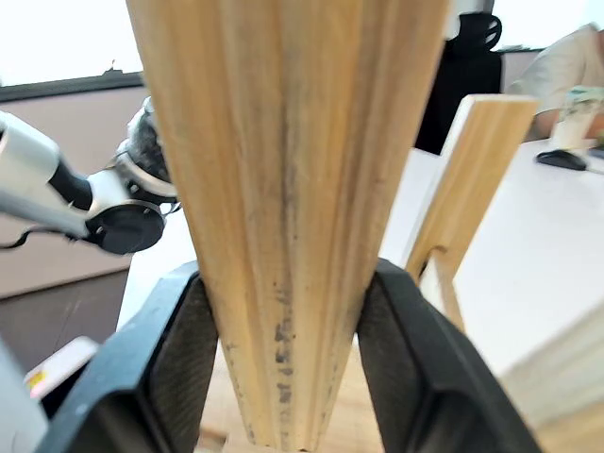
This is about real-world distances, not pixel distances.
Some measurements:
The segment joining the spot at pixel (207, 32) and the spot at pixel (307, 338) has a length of 2.9in.
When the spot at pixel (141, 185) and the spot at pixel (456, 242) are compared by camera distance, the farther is the spot at pixel (141, 185).
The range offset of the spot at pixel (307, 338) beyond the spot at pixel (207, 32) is 1.5in.
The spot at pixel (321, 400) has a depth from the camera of 4.2in.
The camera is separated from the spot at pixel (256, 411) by 4.4in.
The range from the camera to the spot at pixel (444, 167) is 6.7in.
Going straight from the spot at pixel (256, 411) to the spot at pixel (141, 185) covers 10.0in.
